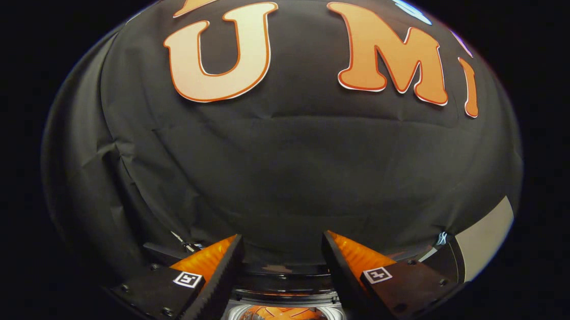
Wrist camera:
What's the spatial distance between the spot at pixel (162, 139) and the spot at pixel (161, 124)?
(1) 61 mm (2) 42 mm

1

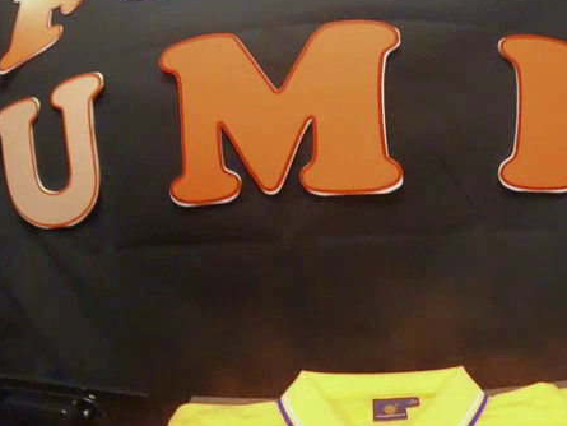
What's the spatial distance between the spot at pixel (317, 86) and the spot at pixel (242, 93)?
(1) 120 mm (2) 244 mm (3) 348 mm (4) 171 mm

1

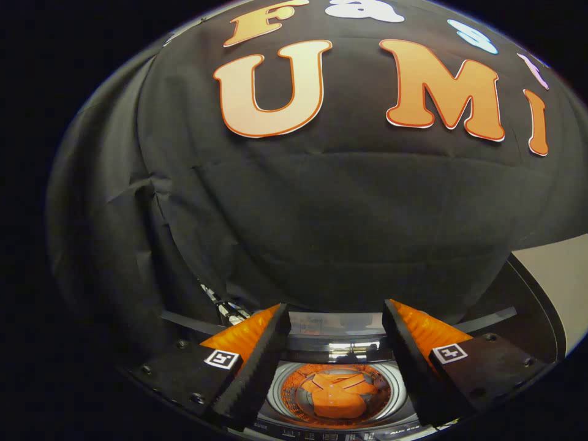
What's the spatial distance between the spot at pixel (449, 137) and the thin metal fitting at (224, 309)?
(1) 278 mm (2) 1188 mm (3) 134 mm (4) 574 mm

2

